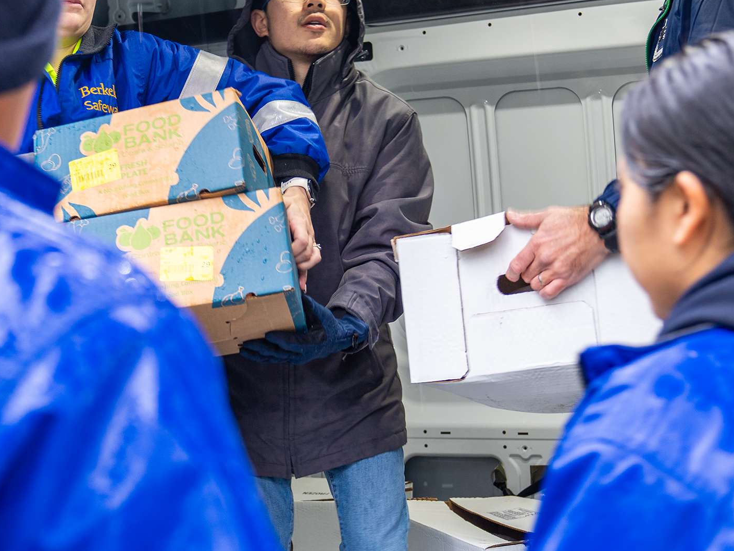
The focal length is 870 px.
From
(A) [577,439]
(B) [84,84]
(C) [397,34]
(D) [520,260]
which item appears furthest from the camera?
(C) [397,34]

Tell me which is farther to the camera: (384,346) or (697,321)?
(384,346)

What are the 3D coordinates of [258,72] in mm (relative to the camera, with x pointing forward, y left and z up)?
(2403, 301, 561)

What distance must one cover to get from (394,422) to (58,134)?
1.16 m

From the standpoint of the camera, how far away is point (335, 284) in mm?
2452

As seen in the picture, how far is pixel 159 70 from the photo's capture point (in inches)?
91.8

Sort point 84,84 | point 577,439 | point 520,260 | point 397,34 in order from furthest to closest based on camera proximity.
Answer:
1. point 397,34
2. point 84,84
3. point 520,260
4. point 577,439

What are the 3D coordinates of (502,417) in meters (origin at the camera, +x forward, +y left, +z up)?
(3.45, -0.54, -0.56)

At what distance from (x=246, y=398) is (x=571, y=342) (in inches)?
38.9

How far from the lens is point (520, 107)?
355cm

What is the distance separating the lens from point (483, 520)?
261 cm

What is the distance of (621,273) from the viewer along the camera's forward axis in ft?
5.83

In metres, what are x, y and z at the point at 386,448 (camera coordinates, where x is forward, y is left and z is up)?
(2.36, -0.05, -0.47)

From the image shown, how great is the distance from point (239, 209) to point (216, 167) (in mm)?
101

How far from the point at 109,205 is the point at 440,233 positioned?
2.36 feet

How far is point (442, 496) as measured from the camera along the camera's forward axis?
3548 millimetres

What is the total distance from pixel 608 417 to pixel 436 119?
2.95 m

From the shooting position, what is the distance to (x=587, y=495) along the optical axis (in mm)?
755

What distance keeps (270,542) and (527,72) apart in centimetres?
319

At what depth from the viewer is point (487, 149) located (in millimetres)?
3591

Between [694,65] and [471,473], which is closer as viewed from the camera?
[694,65]

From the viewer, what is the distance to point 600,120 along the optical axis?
3.49 meters
